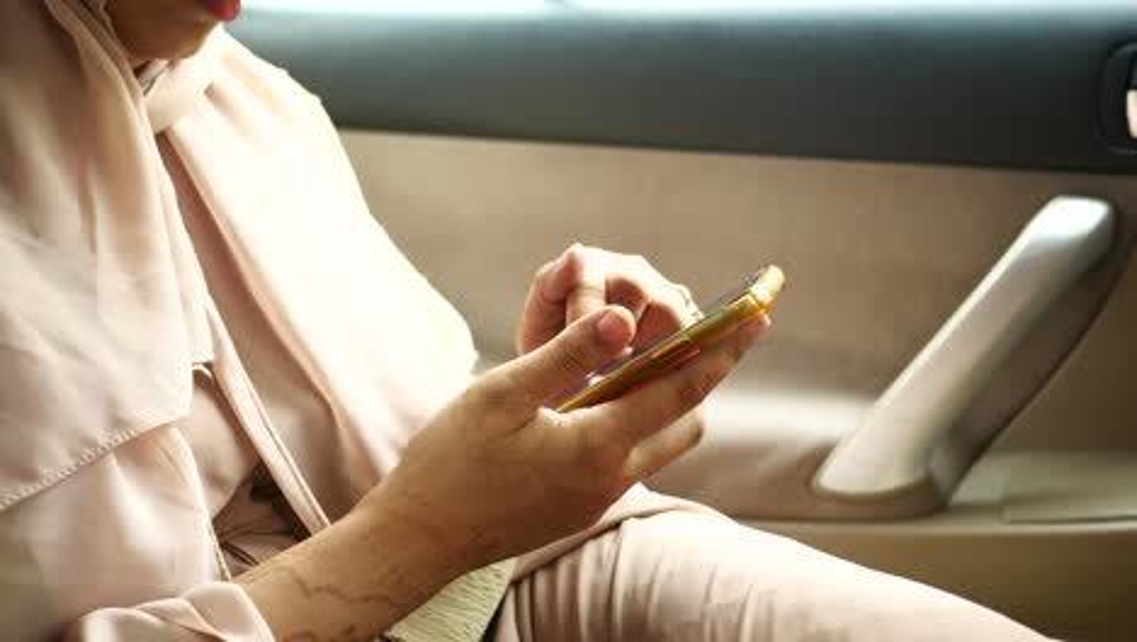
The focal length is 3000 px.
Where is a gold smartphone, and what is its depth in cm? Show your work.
Location: (686, 339)
Opposite edges: (562, 412), (783, 278)
Apparent span = sqrt((783 - 562)^2 + (412 - 278)^2) = 258 px
Actual span ≈ 10.4 cm
Depth = focal length * actual span / apparent span = 3000 * 10.4 / 258 = 120.9 cm
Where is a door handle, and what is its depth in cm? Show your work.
Location: (968, 353)
Opposite edges: (841, 497), (1099, 200)
Apparent span = sqrt((1099 - 841)^2 + (497 - 200)^2) = 393 px
Actual span ≈ 21.5 cm
Depth = focal length * actual span / apparent span = 3000 * 21.5 / 393 = 164.1 cm
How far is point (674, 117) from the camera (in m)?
1.75
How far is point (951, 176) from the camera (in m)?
1.69
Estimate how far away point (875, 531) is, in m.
1.62
